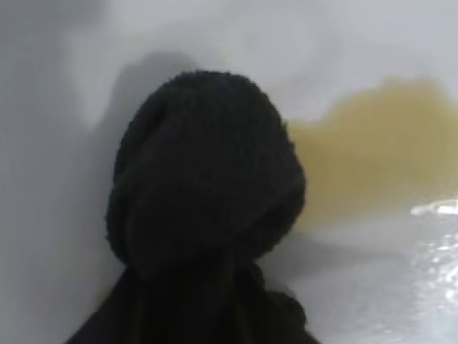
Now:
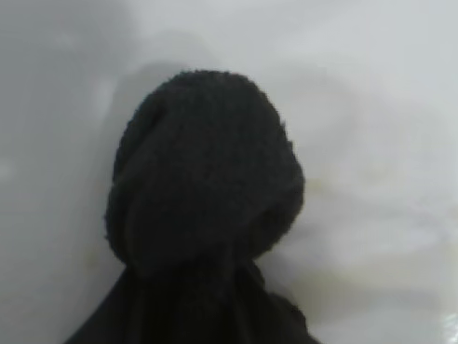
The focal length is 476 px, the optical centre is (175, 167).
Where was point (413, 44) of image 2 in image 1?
out of view
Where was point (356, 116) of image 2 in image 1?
out of view
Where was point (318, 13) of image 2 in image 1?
out of view
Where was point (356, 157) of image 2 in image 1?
out of view
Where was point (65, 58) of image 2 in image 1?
out of view
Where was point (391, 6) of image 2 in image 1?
out of view
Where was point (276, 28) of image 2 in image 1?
out of view
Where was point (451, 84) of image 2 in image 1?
out of view
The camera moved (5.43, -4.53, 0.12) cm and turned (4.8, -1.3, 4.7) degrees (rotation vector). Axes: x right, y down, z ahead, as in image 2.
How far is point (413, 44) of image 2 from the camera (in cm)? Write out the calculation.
Same point in image 1: out of view, so can't triangulate
Estimated depth ≈ 12.1 cm
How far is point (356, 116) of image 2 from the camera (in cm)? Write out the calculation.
Same point in image 1: out of view, so can't triangulate
Estimated depth ≈ 12.4 cm
